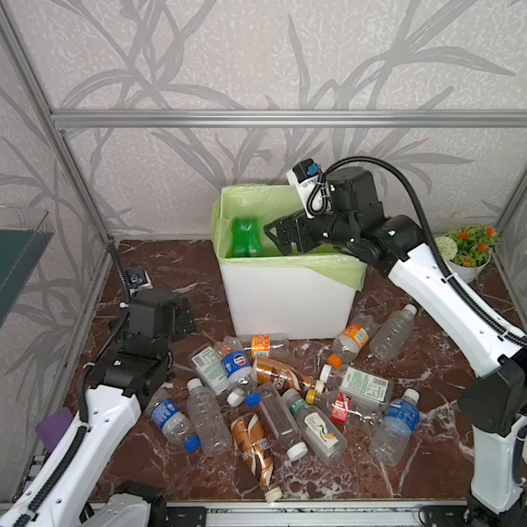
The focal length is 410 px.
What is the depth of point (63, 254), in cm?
105.8
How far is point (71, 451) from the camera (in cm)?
45.4
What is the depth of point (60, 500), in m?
0.421
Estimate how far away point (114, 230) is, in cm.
125.8
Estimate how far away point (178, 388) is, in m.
0.933
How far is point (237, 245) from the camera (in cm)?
90.9
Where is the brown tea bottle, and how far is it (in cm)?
(266, 369), 89.8 cm
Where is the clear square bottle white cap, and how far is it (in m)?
(281, 417), 0.816 m
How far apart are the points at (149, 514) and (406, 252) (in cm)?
56.4
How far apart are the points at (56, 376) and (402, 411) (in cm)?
82.3
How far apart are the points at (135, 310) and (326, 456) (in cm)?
47.9
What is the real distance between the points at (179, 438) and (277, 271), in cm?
40.9
